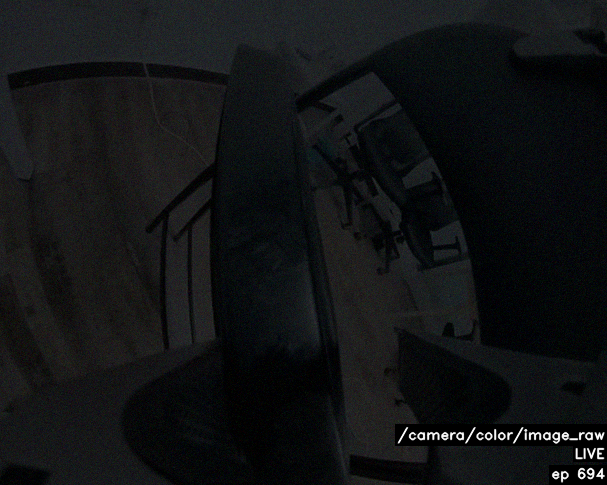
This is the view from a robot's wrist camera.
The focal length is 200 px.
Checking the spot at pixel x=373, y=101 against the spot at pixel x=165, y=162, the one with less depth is the spot at pixel x=165, y=162.
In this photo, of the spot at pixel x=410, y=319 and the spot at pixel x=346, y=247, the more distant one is the spot at pixel x=410, y=319.
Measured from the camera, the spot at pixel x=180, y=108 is 809 mm away.
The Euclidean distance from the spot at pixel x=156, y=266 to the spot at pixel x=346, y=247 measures 1169 mm.
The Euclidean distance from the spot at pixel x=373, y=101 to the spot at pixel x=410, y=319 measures 2276 mm.
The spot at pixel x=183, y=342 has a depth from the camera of 622 mm.
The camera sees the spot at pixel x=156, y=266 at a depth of 632 mm.
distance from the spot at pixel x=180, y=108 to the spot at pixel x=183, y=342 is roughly 1017 mm
